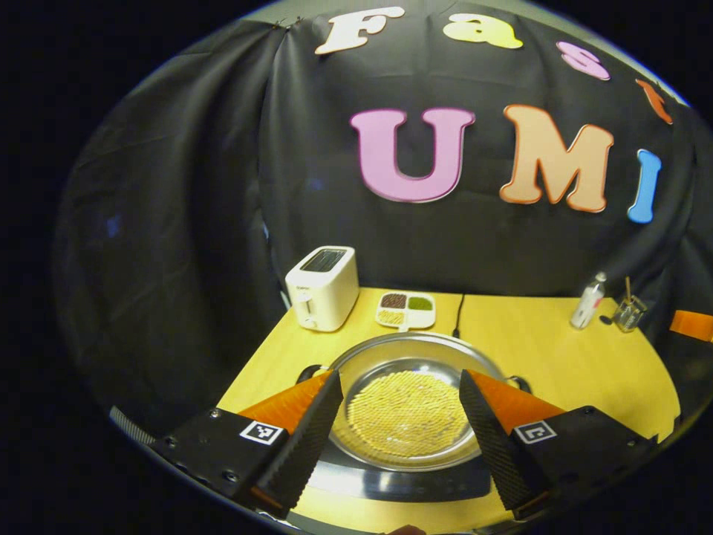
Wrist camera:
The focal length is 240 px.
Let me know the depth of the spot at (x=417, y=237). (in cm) It's 63.9 centimetres away.
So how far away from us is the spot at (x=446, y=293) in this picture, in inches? Estimated at 27.3 inches.
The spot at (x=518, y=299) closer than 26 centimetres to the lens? no
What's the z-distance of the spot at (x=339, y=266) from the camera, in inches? 23.0 inches, roughly.
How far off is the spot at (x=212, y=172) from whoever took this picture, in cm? Estimated at 54.7 centimetres.
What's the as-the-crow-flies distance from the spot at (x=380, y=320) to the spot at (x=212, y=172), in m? approx 0.675 metres
